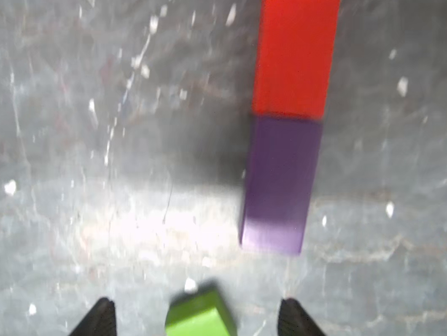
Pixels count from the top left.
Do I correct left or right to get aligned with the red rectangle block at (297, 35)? right
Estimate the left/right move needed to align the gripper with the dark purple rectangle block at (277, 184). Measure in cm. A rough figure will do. 3cm right
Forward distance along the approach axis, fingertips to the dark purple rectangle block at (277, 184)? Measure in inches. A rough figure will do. 2in
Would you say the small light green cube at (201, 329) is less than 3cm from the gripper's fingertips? no
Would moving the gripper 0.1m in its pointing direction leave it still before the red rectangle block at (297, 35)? no
